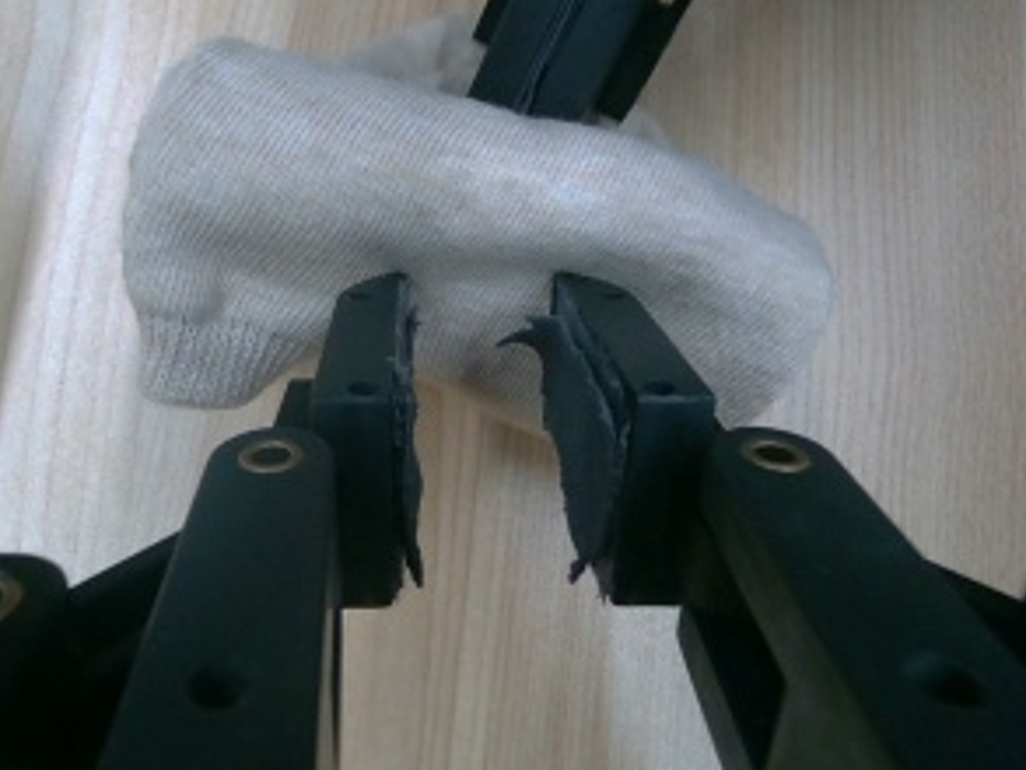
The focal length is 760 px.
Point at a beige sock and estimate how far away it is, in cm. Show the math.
Pixel: (439, 246)
Edges: (124, 201), (816, 244)
Size in pixels = sqrt((816 - 124)^2 + (244 - 201)^2) = 693 px
Actual size: about 7.7 cm
Depth = focal length * actual size / size in pixels = 760 * 7.7 / 693 = 8.4 cm
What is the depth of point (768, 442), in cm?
6.8
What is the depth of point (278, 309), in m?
0.087
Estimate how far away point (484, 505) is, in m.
0.139
